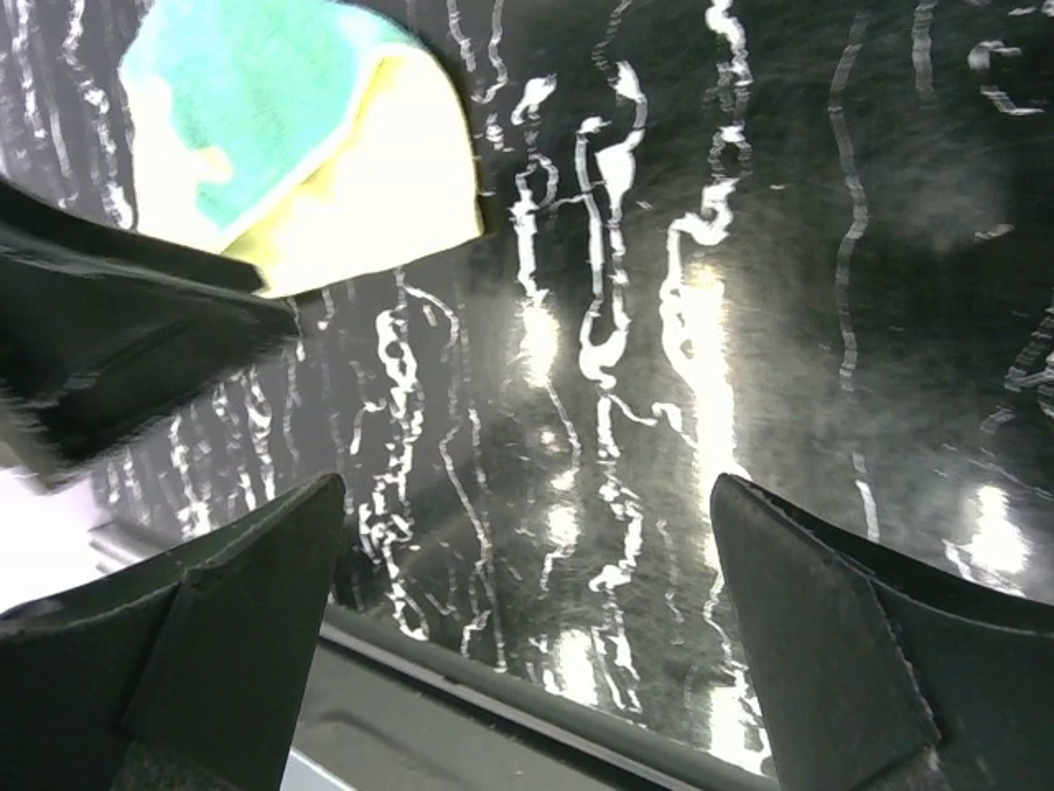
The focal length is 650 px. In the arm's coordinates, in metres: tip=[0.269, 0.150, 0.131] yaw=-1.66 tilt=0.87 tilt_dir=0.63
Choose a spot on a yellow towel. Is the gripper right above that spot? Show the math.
Yellow towel: at (313, 149)
Where the gripper would land: (727, 389)
Offset right in the picture ~ -0.216 m
Offset up in the picture ~ 0.099 m
Picture right, in the arm's axes = (cos(yaw), sin(yaw)) = (cos(-1.66), sin(-1.66)) = (-0.089, -0.996)
Picture up, in the arm's axes = (-sin(yaw), cos(yaw)) = (0.996, -0.089)
Move = offset right * picture right + offset up * picture up = -0.216 * (-0.089, -0.996) + 0.099 * (0.996, -0.089) = (0.118, 0.206) m
Target = tip + move = (0.269, 0.150) + (0.118, 0.206) = (0.387, 0.356) m
Length of the move = sqrt(0.118**2 + 0.206**2) = 0.237 m
Lined up (within 0.02 m)? 0.237 >= 0.02, so no
